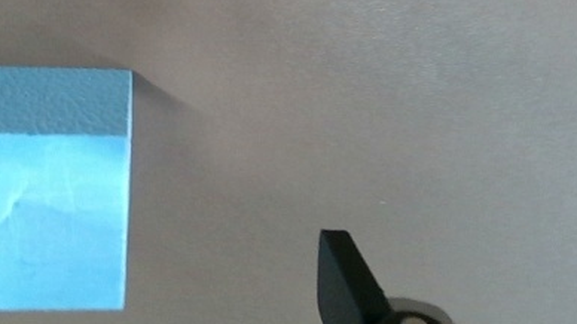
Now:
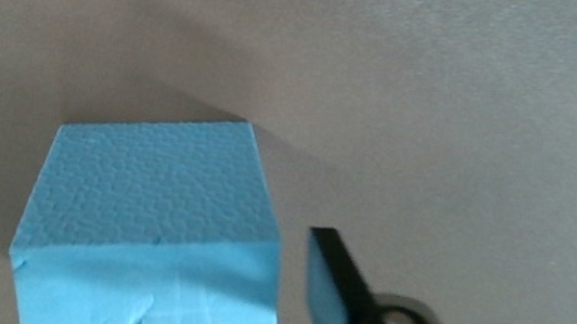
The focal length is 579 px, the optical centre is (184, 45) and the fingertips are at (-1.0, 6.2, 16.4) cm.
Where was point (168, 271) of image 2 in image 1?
[40, 159]
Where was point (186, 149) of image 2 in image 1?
[72, 83]
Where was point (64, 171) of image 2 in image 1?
out of view
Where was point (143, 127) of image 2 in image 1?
[42, 69]
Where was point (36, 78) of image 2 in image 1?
out of view
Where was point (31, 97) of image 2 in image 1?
out of view
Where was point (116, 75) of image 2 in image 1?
[21, 25]
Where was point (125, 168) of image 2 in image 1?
[19, 93]
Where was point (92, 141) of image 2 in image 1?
out of view
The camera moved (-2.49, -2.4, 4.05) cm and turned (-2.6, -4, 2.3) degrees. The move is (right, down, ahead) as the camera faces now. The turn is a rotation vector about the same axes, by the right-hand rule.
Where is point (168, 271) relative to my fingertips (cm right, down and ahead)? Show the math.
In image 1: (40, 159)
Lens distortion: small
Without the rotation = (40, 159) rotated by (2.6, 4, -2.3) degrees = (87, 135)
Shift in y = 135 - 271 = -136 px
Pixels from centre = 135 - 45 = 90 px
Depth = (focal length · move down - pixels from centre · move ahead) / shift = (579 · (-2.4) - 90 · 4.05) / (-136) = (-1389.6 - 364.5) / (-136) = -1754.1 / (-136) = 12.9 cm
Right of the camera = (x - centre x) · depth / focal length = (168 - 184) · 12.9 / 579 = -0.4 cm
Down from the camera = (y - centre y) · depth / focal length = (271 - 45) · 12.9 / 579 = 5.0 cm
From the fingertips = (right, down, depth) - fingertips = (-0.4, 5.0, 12.9) - (-1.0, 6.2, 16.4) = (0.6, -1.2, -3.5) cm
Between the fingers? maybe
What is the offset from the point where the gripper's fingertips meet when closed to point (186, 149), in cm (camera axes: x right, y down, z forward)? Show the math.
In image 1: (72, 83)
Lens distortion: small
Without the rotation = (72, 83) rotated by (2.6, 4, -2.3) degrees = (115, 60)
Shift in y = 60 - 149 = -89 px
Pixels from centre = 60 - 45 = 15 px
Depth = (focal length · move down - pixels from centre · move ahead) / shift = (579 · (-2.4) - 15 · 4.05) / (-89) = (-1389.6 - 60.75) / (-89) = -1450.35 / (-89) = 16.3 cm
Right of the camera = (x - centre x) · depth / focal length = (186 - 184) · 16.3 / 579 = 0.1 cm
Down from the camera = (y - centre y) · depth / focal length = (149 - 45) · 16.3 / 579 = 2.9 cm
From the fingertips = (right, down, depth) - fingertips = (0.1, 2.9, 16.3) - (-1.0, 6.2, 16.4) = (1.1, -3.3, -0.1) cm
Between the fingers? no
